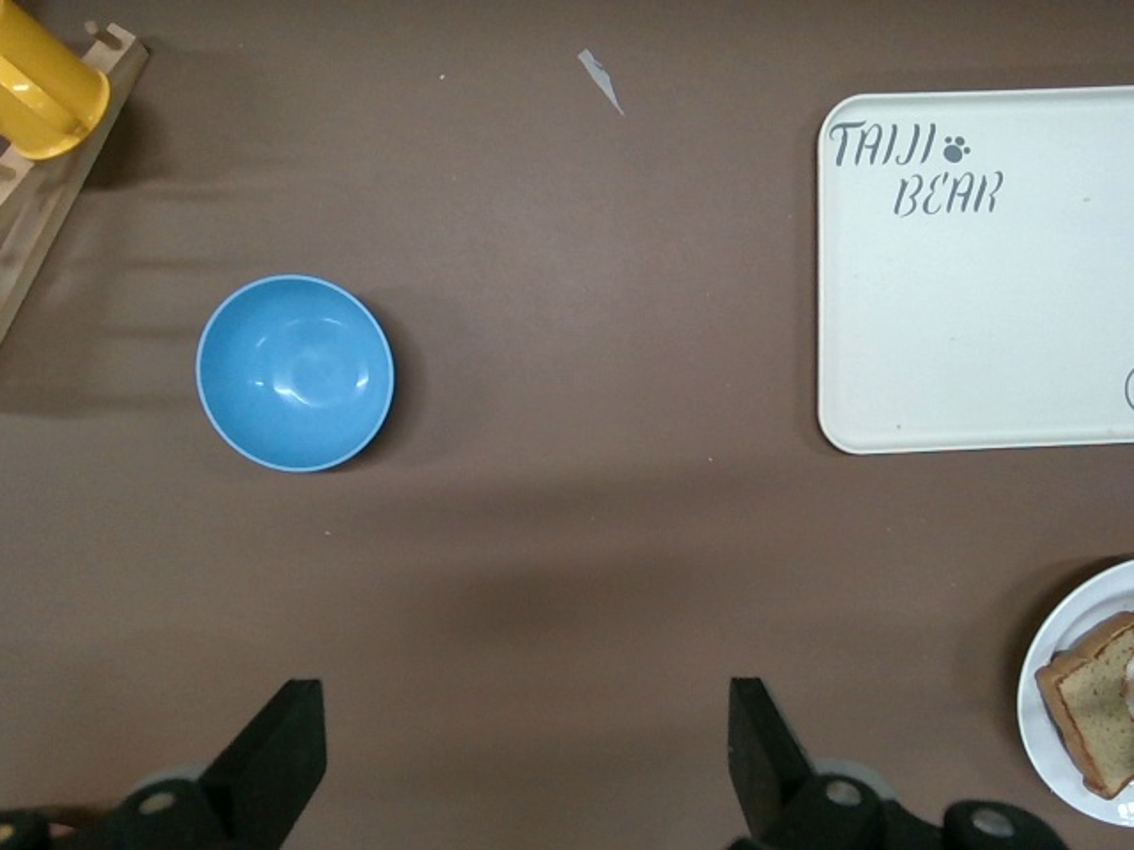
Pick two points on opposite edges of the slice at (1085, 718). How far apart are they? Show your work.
Real span: about 11.9 cm
Edges: (1085, 634), (1085, 785)
Span in pixels = 785 - 634 = 151 px
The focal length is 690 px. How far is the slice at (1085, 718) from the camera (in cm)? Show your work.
Distance = focal length * real span / span in pixels = 690 * 11.9 / 151 = 54.4 cm
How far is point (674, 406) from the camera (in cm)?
52.4
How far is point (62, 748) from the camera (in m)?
0.54
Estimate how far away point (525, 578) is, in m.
0.54
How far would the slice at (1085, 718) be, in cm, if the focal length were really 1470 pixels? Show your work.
Distance = focal length * real span / span in pixels = 1470 * 11.9 / 151 = 115.8 cm
